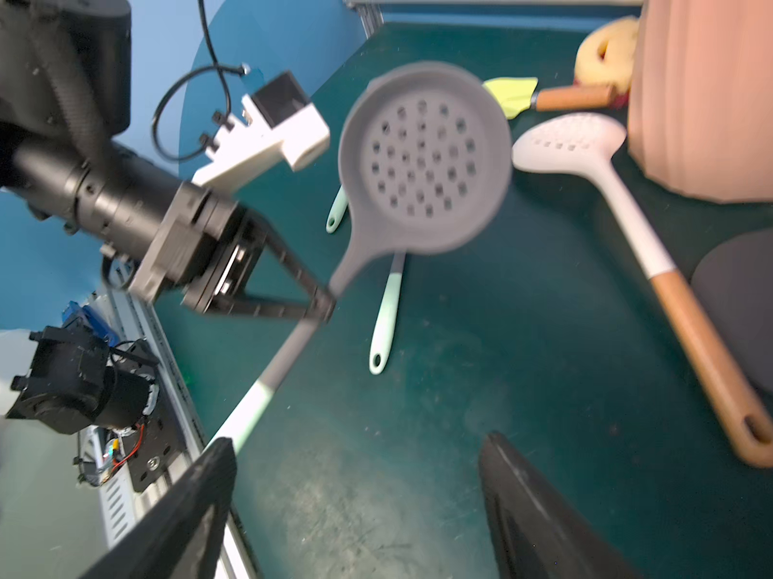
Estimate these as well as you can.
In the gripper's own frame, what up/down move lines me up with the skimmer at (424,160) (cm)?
Up: 5.1 cm
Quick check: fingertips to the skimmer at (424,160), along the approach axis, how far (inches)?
6.7 in
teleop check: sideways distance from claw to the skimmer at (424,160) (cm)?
Right: 5.2 cm
